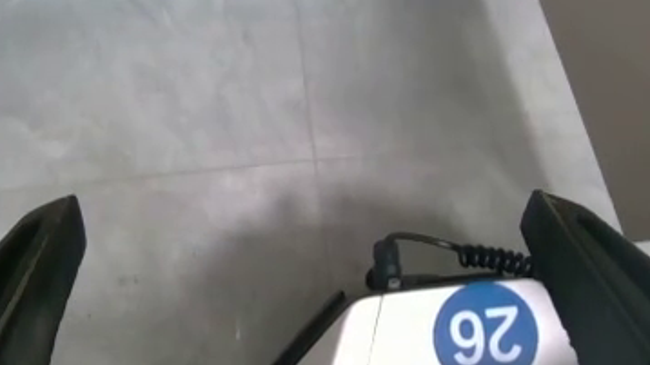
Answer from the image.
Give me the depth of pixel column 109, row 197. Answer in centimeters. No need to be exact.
That's 71 cm.
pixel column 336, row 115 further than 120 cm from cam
No
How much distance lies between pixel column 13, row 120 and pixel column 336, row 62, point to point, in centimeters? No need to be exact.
Roughly 42 cm.
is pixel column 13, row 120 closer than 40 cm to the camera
No
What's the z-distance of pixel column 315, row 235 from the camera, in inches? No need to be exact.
Roughly 30 in from the viewpoint.
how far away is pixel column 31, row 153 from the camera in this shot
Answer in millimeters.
It's 699 mm away.
